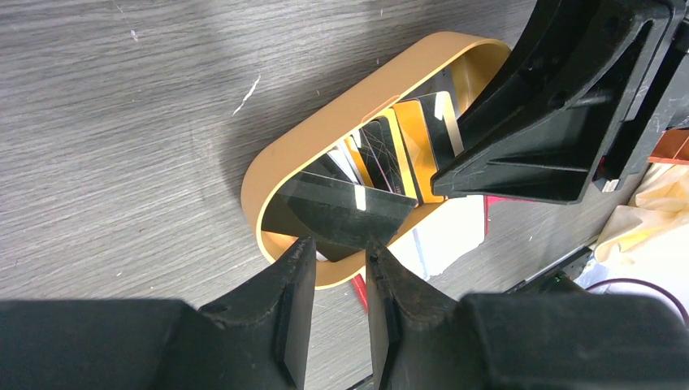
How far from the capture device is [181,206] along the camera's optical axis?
20.0 cm

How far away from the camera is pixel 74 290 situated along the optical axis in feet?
0.64

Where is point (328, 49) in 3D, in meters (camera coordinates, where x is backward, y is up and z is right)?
(-0.195, 0.082, -0.009)

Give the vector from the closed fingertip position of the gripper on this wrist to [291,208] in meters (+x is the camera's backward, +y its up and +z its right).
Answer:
(-0.053, 0.011, -0.028)

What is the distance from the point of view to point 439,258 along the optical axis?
35.2 centimetres

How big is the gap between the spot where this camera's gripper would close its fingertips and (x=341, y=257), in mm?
95

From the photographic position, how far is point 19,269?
17.5 centimetres

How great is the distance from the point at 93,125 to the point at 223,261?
0.369 feet

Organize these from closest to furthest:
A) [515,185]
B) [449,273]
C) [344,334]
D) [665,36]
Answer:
1. [665,36]
2. [515,185]
3. [344,334]
4. [449,273]

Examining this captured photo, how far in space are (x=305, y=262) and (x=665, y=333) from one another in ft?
0.29

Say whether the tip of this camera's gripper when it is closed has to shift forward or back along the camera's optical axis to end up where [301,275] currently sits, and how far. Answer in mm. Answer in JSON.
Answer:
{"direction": "back", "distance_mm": 51}

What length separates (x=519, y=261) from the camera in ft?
1.58

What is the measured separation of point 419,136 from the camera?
20.7 centimetres

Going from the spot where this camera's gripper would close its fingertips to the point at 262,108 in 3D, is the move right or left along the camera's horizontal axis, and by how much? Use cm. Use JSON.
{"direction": "left", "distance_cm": 4.3}

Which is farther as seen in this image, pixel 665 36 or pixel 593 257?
pixel 593 257

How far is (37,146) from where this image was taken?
153 millimetres

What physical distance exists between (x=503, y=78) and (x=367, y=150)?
0.283 feet

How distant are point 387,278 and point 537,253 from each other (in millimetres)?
493

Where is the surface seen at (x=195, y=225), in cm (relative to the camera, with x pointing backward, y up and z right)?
(-21.1, -1.7, -9.0)

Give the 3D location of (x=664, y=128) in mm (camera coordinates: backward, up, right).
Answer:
(-159, 31, 146)

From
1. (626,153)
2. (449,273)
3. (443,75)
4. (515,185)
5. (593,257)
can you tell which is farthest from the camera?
(593,257)

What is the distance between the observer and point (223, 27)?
164 mm

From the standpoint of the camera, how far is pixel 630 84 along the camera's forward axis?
0.14m

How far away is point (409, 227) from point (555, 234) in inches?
14.15

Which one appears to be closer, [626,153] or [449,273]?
[626,153]

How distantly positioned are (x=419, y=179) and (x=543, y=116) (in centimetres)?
8.3
